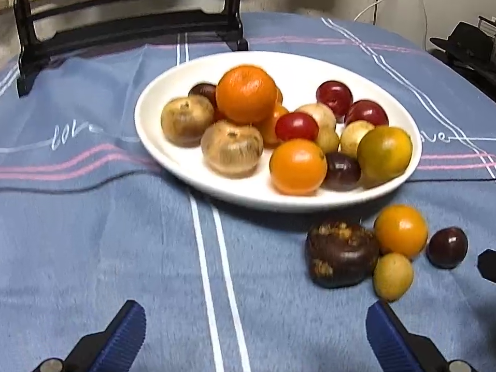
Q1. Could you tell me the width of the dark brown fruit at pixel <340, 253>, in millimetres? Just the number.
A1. 44

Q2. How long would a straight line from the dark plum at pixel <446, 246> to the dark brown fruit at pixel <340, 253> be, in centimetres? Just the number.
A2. 8.3

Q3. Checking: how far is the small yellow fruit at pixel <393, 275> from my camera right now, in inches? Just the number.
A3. 6.6

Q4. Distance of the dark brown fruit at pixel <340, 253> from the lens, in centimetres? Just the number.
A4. 17.5

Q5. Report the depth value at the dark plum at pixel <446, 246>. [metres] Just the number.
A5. 0.188

